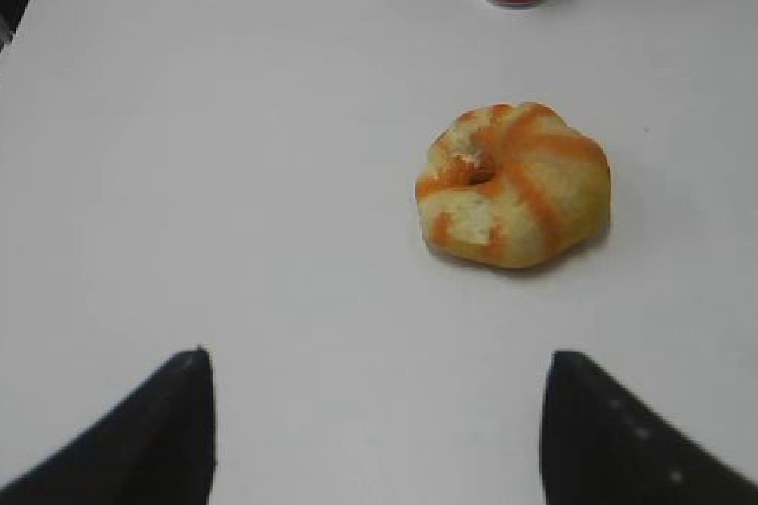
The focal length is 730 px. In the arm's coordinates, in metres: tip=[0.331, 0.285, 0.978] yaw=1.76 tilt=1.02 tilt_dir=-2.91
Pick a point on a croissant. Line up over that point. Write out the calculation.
Croissant: pixel (515, 185)
Where the gripper would land: below the picture
Error right in the picture ≈ 0.059 m
Error up in the picture ≈ 0.167 m
Picture right, in the arm's axes = (cos(yaw), sin(yaw)) = (cos(1.76), sin(1.76)) = (-0.188, 0.982)
Picture up, in the arm's axes = (-sin(yaw), cos(yaw)) = (-0.982, -0.188)
Move = error right × picture right + error up × picture up = 0.059 × (-0.188, 0.982) + 0.167 × (-0.982, -0.188) = (-0.175, 0.027) m
New position = tip + move = (0.331, 0.285) + (-0.175, 0.027) = (0.156, 0.312) m
Length of the move = √((-0.175)² + 0.027²) = 0.177 m
Lined up before moving (within 0.02 m)? 0.177 ≥ 0.02, so no
